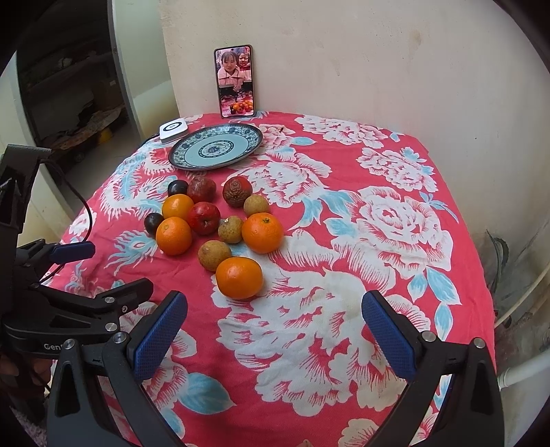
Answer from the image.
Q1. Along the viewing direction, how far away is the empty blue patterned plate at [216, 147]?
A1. 12.1 inches

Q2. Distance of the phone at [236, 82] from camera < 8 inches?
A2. nope

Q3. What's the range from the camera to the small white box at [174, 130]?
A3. 13.8 inches

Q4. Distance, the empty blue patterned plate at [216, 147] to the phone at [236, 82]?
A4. 6.7 inches

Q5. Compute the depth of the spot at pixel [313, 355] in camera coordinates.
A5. 5.0 inches

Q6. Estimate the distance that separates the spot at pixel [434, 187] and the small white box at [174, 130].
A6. 18.4 inches

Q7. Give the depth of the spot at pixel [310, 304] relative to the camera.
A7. 5.9 inches

